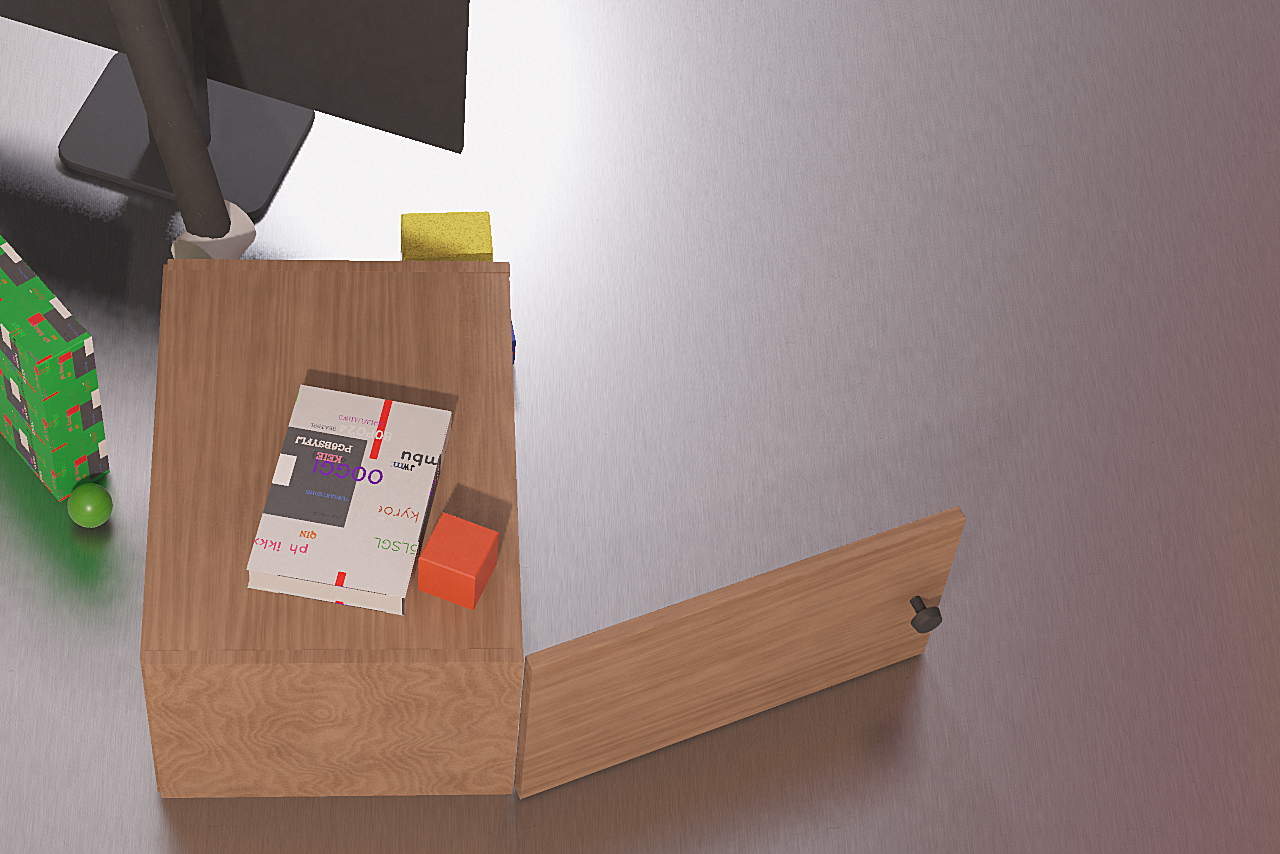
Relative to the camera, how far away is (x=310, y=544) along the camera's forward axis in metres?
2.162

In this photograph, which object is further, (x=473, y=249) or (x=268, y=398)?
(x=473, y=249)

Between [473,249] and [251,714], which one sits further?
[473,249]

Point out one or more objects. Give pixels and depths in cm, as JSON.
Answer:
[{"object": "book", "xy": [350, 500], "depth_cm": 219.0}, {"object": "monitor", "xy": [267, 82], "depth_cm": 261.8}]

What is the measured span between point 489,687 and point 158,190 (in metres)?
0.749

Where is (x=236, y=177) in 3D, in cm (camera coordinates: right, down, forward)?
(-39.8, -24.6, 268.6)

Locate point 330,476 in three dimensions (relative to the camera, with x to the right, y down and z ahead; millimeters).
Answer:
(-250, 40, 2202)

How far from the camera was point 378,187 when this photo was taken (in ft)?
8.878

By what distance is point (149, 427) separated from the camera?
251.4 centimetres

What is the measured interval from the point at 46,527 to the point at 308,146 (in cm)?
51.1

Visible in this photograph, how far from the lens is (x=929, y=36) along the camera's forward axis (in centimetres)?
289.0

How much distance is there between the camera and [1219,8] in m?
2.950

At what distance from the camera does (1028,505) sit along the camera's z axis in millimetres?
2543

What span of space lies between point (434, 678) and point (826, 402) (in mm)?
596

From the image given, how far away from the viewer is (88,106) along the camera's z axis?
2.725 meters

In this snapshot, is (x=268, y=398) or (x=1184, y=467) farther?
(x=1184, y=467)

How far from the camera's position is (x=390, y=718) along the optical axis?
2.206m

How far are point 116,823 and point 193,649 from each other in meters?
0.233
